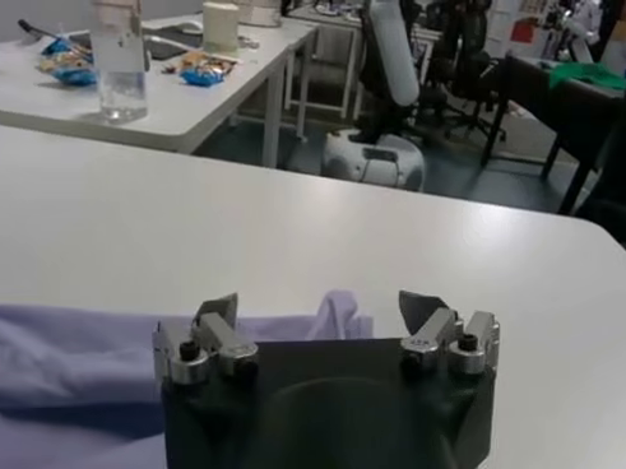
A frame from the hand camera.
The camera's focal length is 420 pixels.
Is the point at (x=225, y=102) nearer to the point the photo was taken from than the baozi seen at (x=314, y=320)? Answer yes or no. No baozi in view
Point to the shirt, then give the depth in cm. (x=338, y=310), 32 centimetres
